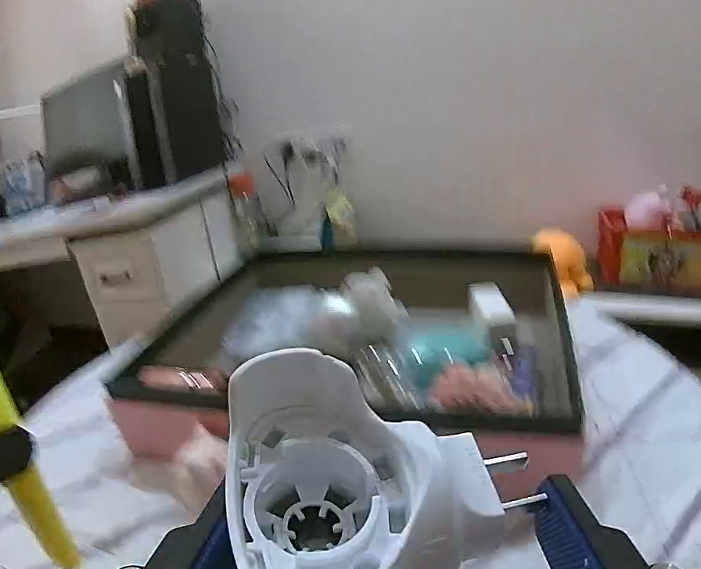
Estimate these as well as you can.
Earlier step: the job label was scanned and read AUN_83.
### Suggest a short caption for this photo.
Gripper at work near an open pink box

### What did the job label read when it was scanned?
AUN_83

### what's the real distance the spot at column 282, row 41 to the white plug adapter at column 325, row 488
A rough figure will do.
152 centimeters.

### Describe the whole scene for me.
An open pink box with a dark rim sits on a bed or table covered in a pale striped cloth, with assorted small items inside. Behind it are a white desk with a monitor and a black computer tower, a pale wall with plugs and cables, and some colourful things on a low shelf to the right. A gripper and the object in its jaws fill the bottom of the view.

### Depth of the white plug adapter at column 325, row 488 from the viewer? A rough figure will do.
9 centimeters.

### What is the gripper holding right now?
It is holding a white plastic plug-in device with two metal prongs.

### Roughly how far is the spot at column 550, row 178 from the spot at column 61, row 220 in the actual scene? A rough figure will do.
144 centimeters.

